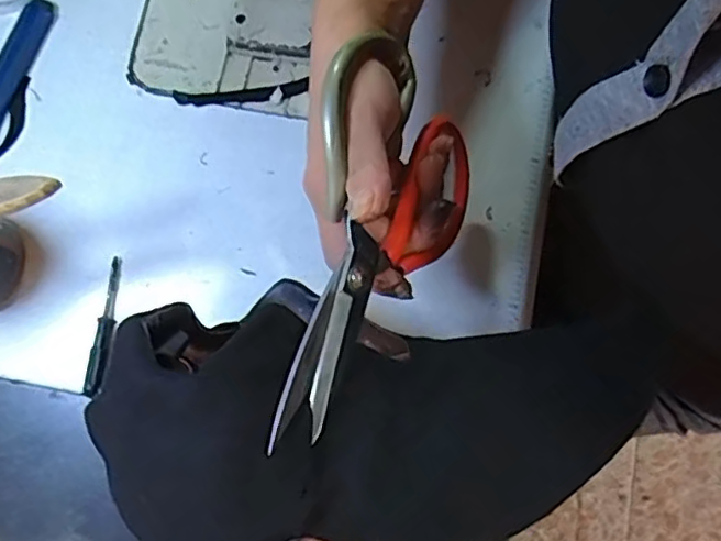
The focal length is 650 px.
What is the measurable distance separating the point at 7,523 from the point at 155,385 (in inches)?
6.81

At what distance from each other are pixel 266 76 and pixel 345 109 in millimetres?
161

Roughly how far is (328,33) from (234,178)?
0.133 metres

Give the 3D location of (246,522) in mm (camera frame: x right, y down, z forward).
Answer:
(-45, 101, 257)

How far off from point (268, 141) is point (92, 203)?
0.388 ft

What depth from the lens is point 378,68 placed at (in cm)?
30.6

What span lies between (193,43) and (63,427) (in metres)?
0.253

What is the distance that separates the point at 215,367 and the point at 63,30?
296mm

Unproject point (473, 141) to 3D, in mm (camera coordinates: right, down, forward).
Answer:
(74, -84, 423)

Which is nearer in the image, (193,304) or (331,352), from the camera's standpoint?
(331,352)

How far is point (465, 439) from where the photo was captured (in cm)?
27.9

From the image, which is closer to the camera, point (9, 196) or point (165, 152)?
point (9, 196)

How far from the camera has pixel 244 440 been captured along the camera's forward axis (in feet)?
0.844

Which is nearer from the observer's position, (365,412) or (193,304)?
(365,412)

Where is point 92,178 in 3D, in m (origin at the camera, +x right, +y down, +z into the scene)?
(-0.171, -0.059, 0.415)

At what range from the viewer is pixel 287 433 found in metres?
0.264

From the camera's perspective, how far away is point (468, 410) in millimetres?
286

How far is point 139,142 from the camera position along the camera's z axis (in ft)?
1.385

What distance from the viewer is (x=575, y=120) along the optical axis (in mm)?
289

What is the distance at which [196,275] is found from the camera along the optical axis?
1.335 ft

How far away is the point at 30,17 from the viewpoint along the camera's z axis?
42.6 cm
